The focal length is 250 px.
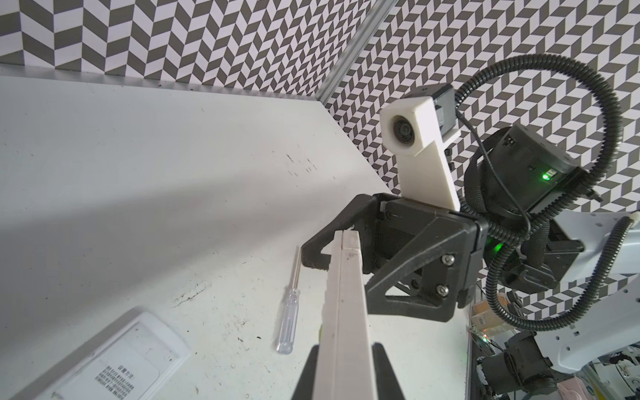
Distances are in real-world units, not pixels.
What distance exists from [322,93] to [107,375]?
75.3cm

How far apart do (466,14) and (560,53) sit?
0.687ft

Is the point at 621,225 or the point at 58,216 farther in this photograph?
the point at 58,216

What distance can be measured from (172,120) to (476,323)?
2.402 ft

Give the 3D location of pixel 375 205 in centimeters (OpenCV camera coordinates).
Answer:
(4.9, 0.5, 21.1)

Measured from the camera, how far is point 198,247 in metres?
0.299

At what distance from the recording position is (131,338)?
0.683 ft

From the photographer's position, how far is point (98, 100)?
337mm

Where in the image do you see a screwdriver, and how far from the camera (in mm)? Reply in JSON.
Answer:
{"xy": [289, 308], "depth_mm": 317}

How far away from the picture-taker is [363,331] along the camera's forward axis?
6.6 centimetres

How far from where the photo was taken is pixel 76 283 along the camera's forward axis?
0.726ft

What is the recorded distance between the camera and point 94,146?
0.299 meters

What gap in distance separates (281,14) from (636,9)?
64.5cm

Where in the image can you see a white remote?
(344, 299)

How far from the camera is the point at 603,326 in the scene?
34.4 cm

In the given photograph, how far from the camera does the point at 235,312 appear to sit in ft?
0.922

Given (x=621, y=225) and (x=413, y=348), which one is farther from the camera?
(x=413, y=348)

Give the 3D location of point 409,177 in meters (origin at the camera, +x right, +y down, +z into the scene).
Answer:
(0.075, -0.017, 0.205)

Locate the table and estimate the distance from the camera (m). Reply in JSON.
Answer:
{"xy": [106, 163], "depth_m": 0.295}

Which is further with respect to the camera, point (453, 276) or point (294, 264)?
point (294, 264)
